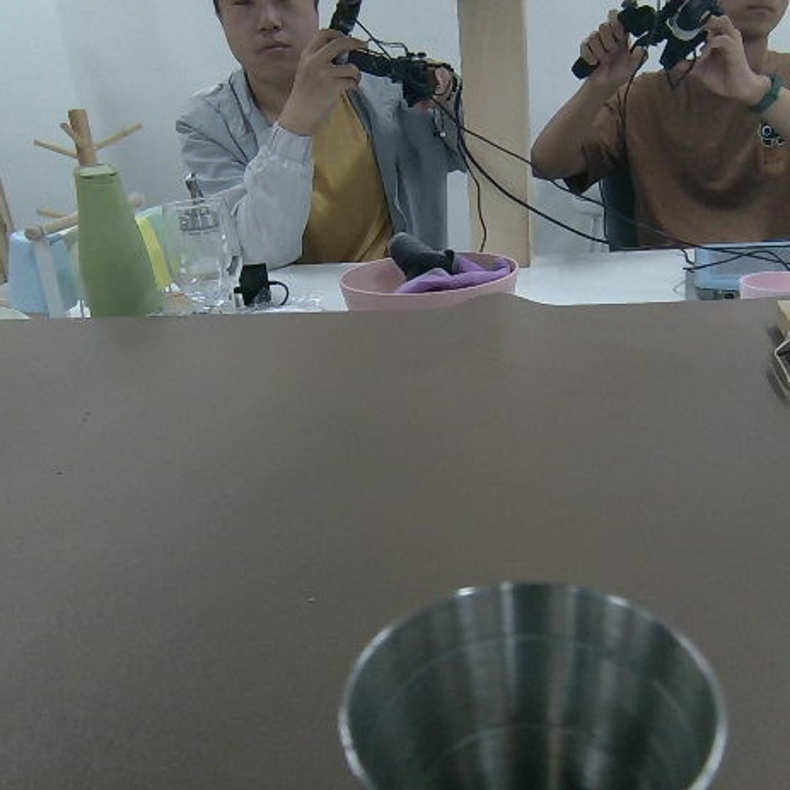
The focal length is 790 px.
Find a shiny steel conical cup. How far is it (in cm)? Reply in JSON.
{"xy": [521, 700], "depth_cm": 12.3}
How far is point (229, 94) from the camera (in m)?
1.45
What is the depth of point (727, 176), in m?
1.55
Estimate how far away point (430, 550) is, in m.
0.35
